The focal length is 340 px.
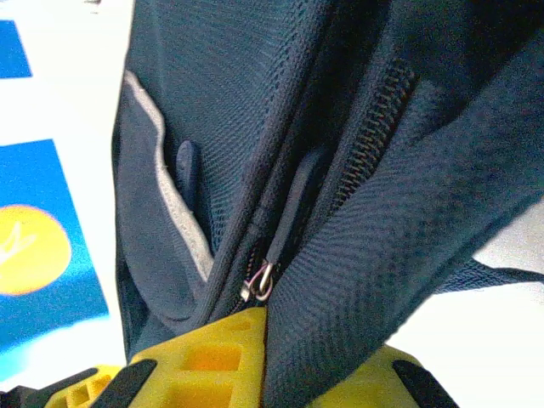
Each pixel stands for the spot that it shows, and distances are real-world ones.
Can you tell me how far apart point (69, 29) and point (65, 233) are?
385 mm

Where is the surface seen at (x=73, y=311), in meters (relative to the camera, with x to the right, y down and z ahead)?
(-0.389, 0.213, 0.655)

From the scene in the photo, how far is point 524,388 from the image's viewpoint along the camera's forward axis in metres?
0.181

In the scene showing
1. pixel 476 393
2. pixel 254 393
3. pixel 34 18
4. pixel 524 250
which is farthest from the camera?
pixel 34 18

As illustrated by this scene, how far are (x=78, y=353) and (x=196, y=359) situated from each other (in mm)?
749

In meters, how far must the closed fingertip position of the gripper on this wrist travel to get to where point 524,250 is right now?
0.141

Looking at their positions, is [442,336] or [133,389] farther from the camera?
[442,336]

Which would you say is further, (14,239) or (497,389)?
(14,239)

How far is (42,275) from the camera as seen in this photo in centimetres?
62.1

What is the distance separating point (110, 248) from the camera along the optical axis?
68.8cm

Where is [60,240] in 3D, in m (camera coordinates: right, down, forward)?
(-0.402, 0.069, 0.635)

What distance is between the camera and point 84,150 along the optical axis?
65.0 centimetres

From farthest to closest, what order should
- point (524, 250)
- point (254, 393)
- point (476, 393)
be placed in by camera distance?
point (476, 393), point (524, 250), point (254, 393)

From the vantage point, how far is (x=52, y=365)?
0.638 metres

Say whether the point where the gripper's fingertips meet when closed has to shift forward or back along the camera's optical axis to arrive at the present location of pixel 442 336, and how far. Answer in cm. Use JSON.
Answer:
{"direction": "forward", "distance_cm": 12.0}

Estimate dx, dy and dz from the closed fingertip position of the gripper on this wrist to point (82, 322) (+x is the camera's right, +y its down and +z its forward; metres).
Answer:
(-0.380, 0.205, 0.571)

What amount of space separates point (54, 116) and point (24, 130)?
56mm

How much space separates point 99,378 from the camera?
205mm

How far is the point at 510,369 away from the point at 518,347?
0.017m

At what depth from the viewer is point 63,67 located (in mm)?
619

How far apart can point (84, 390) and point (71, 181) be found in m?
0.538

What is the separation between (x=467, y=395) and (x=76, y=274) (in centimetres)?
67.6

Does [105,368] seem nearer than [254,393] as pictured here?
No

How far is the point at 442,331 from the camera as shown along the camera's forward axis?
213 millimetres

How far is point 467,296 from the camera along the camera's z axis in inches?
7.58

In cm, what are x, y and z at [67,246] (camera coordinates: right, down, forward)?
(-39.3, 8.3, 64.2)

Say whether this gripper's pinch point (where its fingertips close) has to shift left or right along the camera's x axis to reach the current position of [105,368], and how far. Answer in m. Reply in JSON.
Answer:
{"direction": "left", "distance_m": 0.107}
